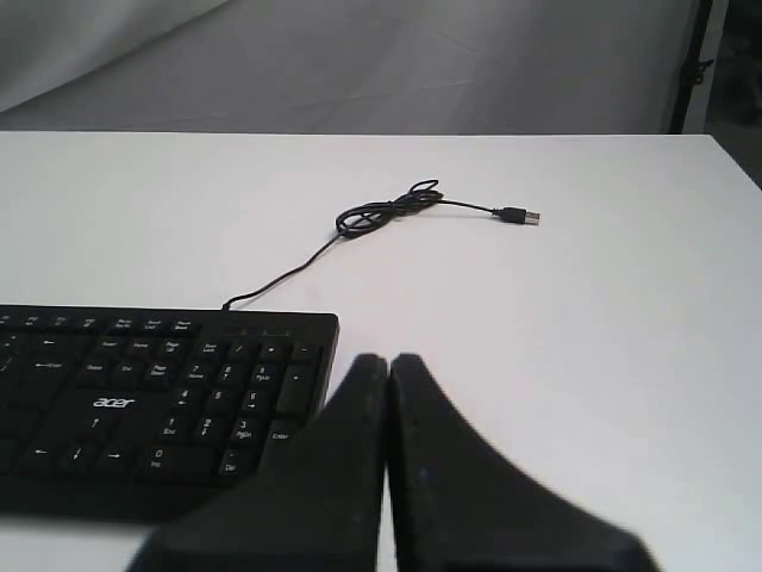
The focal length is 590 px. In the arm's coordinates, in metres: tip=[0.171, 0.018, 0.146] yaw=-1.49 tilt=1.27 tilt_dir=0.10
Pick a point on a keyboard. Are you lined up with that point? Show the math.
Keyboard: pixel (167, 399)
Going straight down, the gripper lands: below the picture
Gap right in the picture ≈ -0.114 m
Gap up in the picture ≈ 0.124 m
Picture right, in the arm's axes = (cos(yaw), sin(yaw)) = (cos(-1.49), sin(-1.49)) = (0.081, -0.997)
Picture up, in the arm's axes = (-sin(yaw), cos(yaw)) = (0.997, 0.081)
Move = gap right × picture right + gap up × picture up = -0.114 × (0.081, -0.997) + 0.124 × (0.997, 0.081) = (0.114, 0.124) m
New position = tip + move = (0.171, 0.018) + (0.114, 0.124) = (0.285, 0.142) m
Length of the move = √(0.114² + 0.124²) = 0.168 m
Lined up (within 0.02 m)? 0.168 ≥ 0.02, so no
